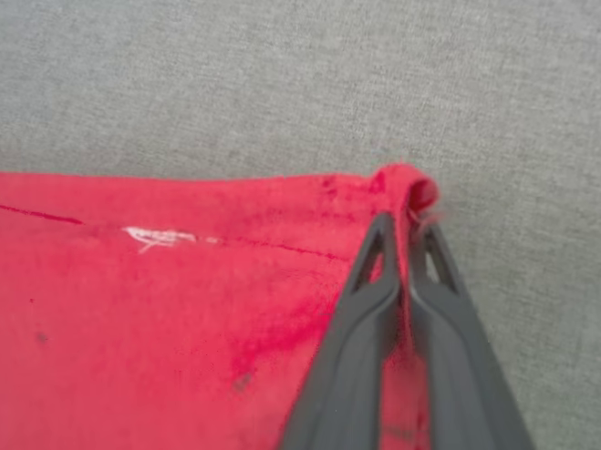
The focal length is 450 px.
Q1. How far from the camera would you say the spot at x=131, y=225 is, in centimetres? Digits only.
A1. 20

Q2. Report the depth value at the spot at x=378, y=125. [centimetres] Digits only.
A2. 18

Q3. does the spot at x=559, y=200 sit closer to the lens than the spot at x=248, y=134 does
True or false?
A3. true

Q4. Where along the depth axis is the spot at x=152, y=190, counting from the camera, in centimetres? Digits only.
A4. 20

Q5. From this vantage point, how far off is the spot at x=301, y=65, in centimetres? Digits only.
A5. 20

